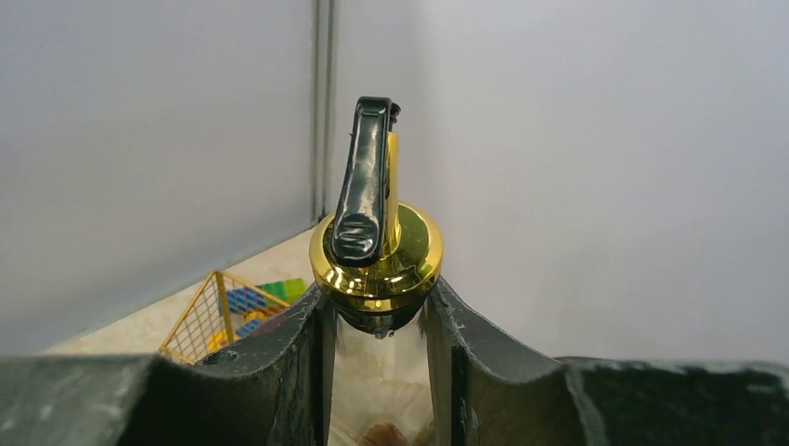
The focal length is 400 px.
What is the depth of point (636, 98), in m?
0.398
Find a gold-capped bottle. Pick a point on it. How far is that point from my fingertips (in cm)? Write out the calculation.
Where the fingertips would meet: pixel (384, 281), depth ≈ 14.9 cm
Gold-capped bottle: pixel (376, 246), depth ≈ 8.7 cm
Forward = object depth − fingertip depth = 8.7 − 14.9 = -6.2 cm
Right of the fingertips ≈ 0.0 cm
Down from the fingertips ≈ -1.6 cm
Total distance = √(forward² + right² + down²) = √((-6.2)² + 0.0² + (-1.6)²) = 6.4 cm
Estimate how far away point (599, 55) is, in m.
0.406
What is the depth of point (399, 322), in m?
0.119
